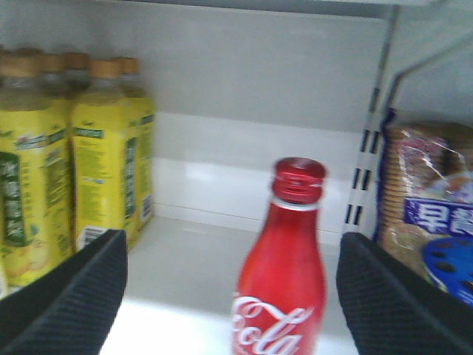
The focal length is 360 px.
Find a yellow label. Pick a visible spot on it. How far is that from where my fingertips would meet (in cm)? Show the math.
Where the fingertips would meet: pixel (237, 258), depth ≈ 12.0 cm
Yellow label: pixel (106, 129), depth ≈ 36.2 cm
Ahead = object depth − fingertip depth = 36.2 − 12.0 = 24.2 cm
Right of the fingertips ≈ -13.0 cm
Down from the fingertips ≈ -6.7 cm
Distance = √(ahead² + right² + down²) = √(24.2² + (-13.0)² + (-6.7)²) = 28.3 cm
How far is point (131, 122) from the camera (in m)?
0.39
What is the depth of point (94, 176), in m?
0.38
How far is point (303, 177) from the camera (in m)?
0.18
